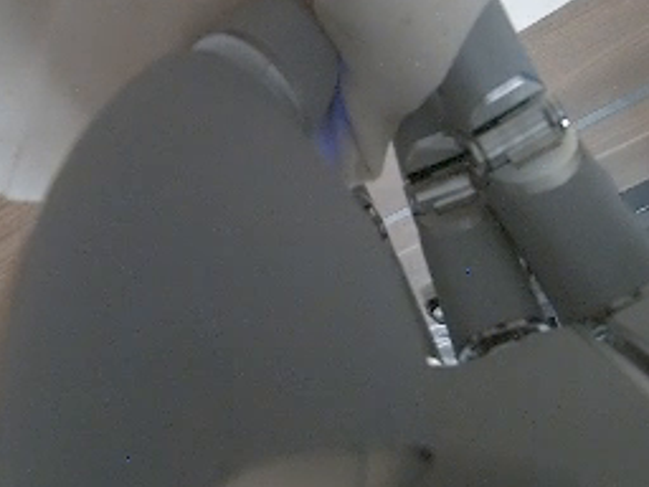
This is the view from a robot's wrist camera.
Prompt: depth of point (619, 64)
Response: 355mm

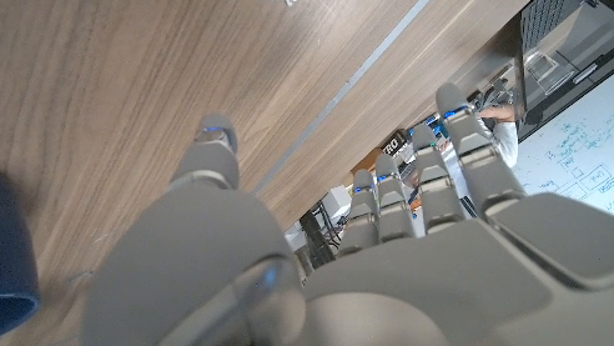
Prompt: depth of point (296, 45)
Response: 292mm

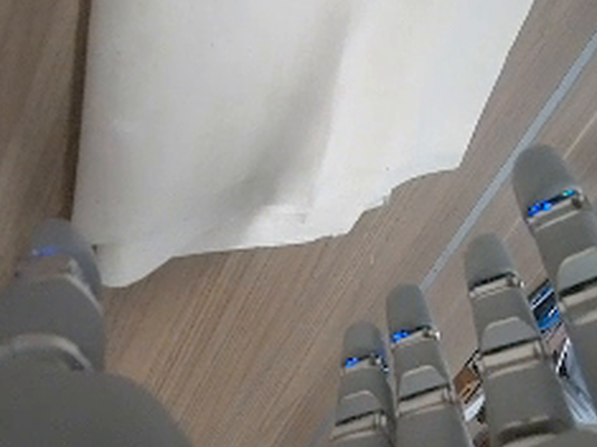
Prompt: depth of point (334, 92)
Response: 262mm

